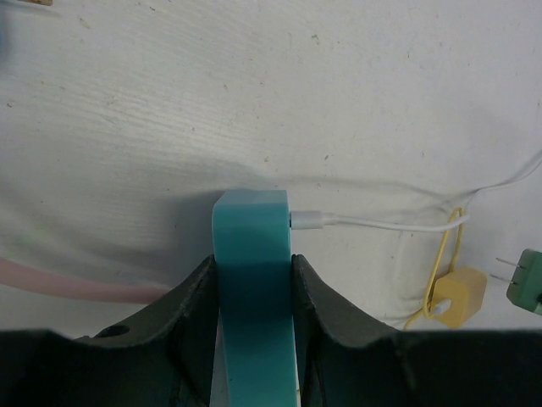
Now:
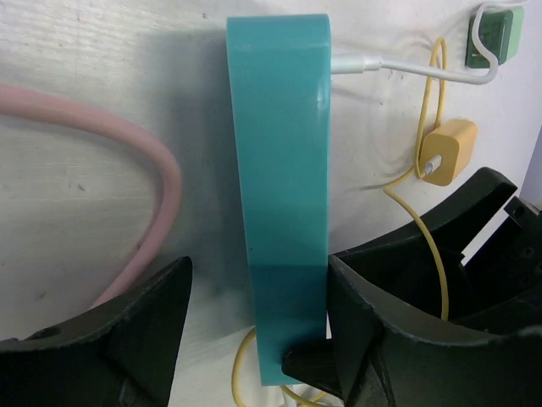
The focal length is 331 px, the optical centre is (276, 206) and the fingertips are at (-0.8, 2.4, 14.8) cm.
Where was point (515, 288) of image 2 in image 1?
out of view
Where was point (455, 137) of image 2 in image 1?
[462, 283]
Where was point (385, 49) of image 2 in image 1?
[403, 210]
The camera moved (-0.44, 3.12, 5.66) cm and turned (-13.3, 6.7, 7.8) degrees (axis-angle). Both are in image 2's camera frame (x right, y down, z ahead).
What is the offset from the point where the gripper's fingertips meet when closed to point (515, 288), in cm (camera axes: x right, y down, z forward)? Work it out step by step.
Same point in image 1: out of view, so can't triangulate
Estimated depth ~ 14.3 cm
Right of the camera ~ 10.5 cm
Down from the camera ~ 3.6 cm
Offset = (right, down, depth) - fingertips = (10.5, 3.6, 14.3) - (-0.8, 2.4, 14.8) = (11.3, 1.2, -0.5) cm
Would closing now pinch that exact spot? no
